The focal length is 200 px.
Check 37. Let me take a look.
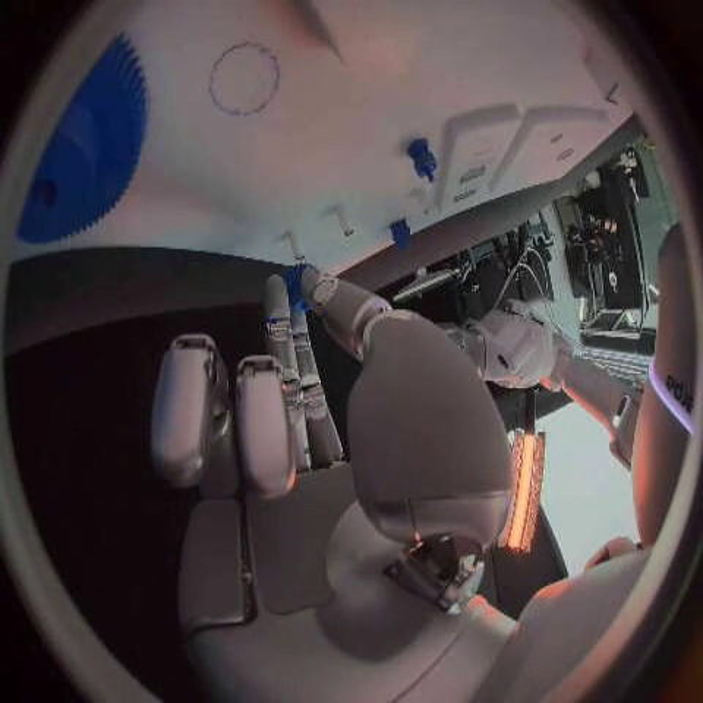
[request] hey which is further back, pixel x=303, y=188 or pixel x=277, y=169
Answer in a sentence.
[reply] Pixel x=303, y=188 is more distant.
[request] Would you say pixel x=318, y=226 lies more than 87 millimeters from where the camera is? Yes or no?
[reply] Yes.
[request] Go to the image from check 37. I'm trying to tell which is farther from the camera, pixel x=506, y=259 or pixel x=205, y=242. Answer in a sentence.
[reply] That would be pixel x=506, y=259.
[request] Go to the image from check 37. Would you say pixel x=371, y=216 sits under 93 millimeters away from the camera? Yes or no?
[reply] No.
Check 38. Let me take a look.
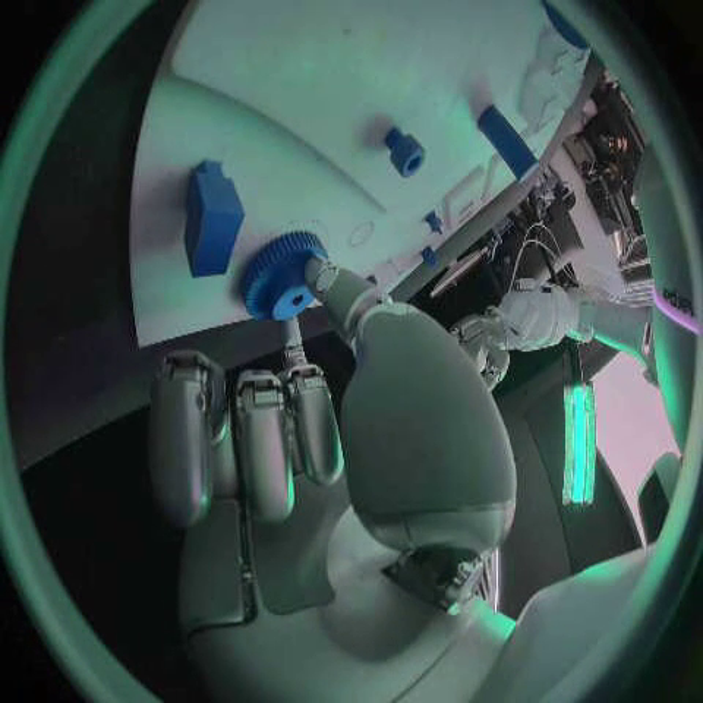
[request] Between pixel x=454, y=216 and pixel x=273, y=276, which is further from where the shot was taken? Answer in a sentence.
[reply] The more distant is pixel x=454, y=216.
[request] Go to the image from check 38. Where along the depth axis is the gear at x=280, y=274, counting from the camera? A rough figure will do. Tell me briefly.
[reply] Depth: 111 millimeters.
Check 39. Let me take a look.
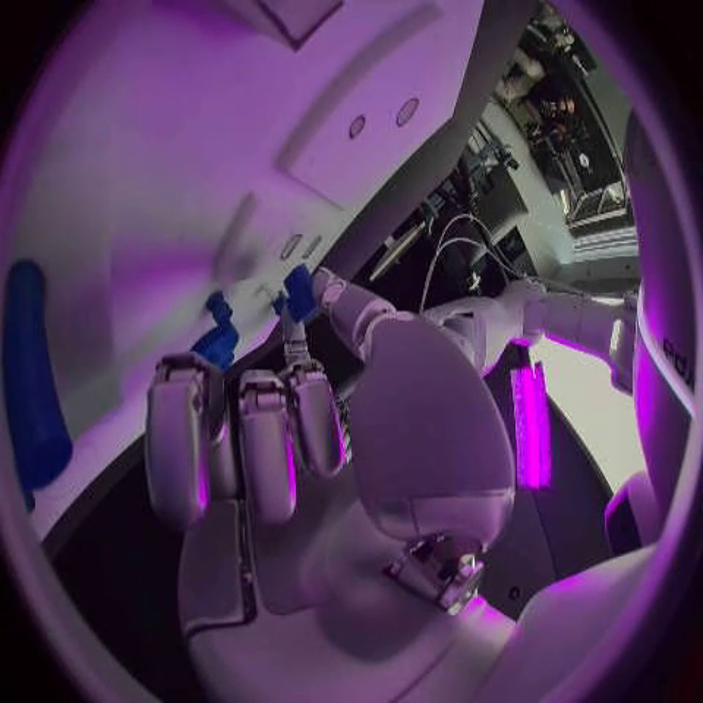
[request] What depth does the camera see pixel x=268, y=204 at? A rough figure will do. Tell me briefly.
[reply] Roughly 92 millimeters from the viewpoint.
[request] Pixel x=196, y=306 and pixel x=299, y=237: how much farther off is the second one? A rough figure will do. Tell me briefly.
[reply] 42 millimeters behind.
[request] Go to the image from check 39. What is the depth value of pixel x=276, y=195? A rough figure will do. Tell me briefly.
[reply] Roughly 91 millimeters.
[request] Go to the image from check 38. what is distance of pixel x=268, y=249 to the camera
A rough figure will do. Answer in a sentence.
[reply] That's 96 millimeters.
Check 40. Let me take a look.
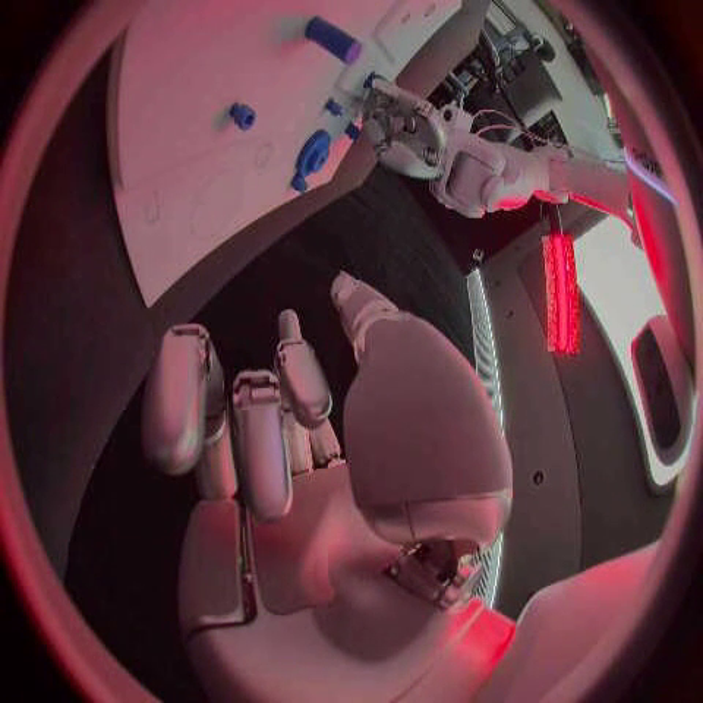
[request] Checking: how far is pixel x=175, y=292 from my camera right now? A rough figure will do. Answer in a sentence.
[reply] I'd estimate 169 millimeters.
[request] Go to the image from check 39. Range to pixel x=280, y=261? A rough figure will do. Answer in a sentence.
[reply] It's roughly 154 millimeters from the lens.
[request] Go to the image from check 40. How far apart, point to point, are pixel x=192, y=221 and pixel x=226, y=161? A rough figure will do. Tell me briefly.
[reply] About 51 millimeters.
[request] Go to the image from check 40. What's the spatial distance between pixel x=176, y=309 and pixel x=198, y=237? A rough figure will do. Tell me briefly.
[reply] approx 91 millimeters
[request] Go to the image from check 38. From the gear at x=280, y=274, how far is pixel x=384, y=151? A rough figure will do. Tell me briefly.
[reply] roughly 77 millimeters
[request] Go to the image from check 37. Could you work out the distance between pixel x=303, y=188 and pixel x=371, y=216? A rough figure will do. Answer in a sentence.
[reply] My estimate is 83 millimeters.
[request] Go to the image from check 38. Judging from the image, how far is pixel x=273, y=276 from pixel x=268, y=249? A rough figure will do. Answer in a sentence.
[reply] My estimate is 15 millimeters.
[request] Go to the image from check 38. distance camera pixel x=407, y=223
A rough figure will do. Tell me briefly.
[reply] 174 millimeters from the camera.
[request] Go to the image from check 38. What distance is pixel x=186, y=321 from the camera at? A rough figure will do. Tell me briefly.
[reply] Approximately 97 millimeters.
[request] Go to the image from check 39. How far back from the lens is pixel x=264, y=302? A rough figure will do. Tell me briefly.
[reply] About 203 millimeters.
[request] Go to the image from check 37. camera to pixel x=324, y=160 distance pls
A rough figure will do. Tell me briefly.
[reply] Looks like 86 millimeters.
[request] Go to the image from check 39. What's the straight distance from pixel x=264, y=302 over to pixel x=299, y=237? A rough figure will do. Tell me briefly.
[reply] About 81 millimeters, straight-line.
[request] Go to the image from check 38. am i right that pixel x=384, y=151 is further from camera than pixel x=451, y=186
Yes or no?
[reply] No.
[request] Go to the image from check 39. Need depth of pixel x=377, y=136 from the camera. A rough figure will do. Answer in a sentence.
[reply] Its depth is about 104 millimeters.
